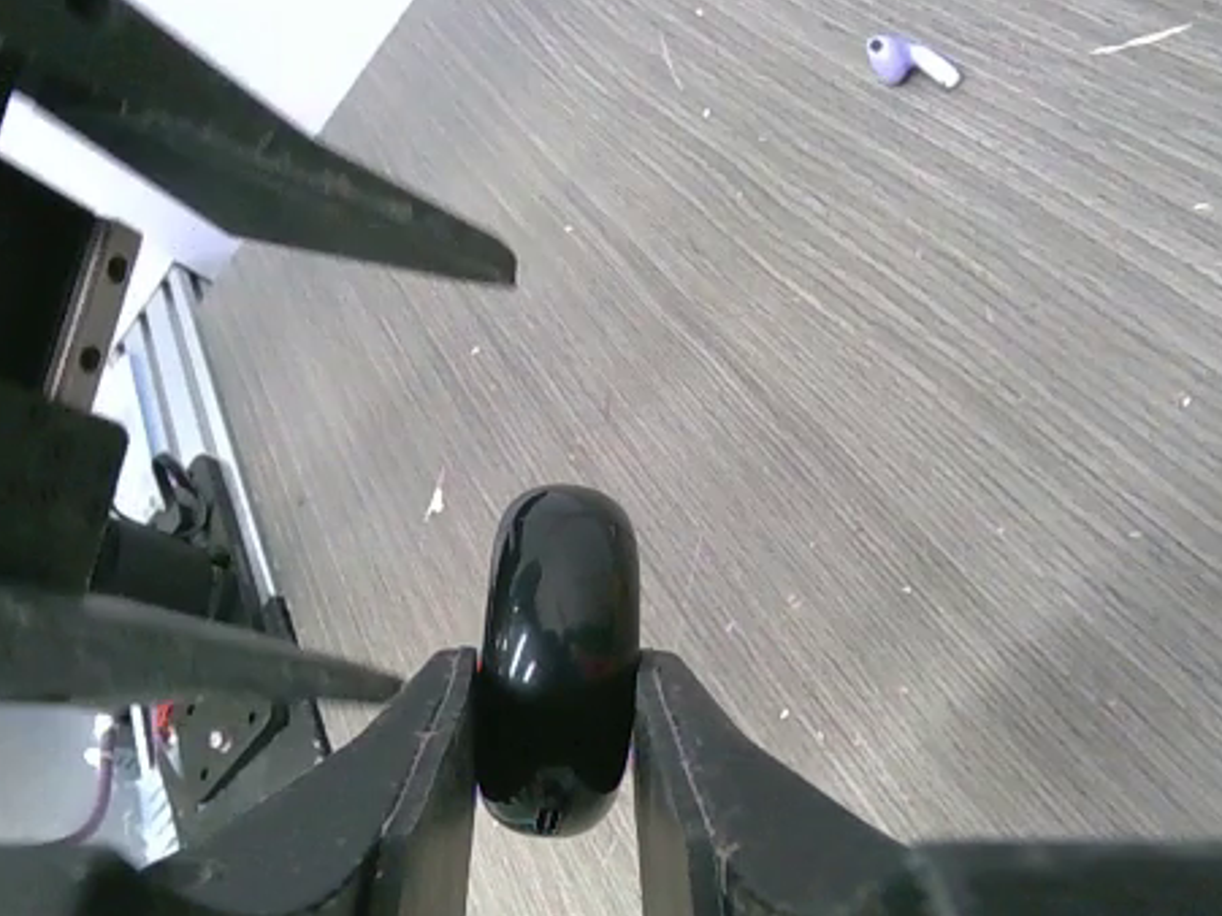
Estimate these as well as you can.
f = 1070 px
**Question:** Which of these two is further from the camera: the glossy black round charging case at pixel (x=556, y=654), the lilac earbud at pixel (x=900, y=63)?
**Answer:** The lilac earbud.

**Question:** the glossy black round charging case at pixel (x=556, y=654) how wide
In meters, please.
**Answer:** 0.020 meters.

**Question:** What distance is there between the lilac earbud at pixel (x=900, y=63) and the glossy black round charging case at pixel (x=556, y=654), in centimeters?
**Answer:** 29.1 centimeters.

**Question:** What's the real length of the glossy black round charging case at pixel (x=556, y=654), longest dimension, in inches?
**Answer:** 1.8 inches.

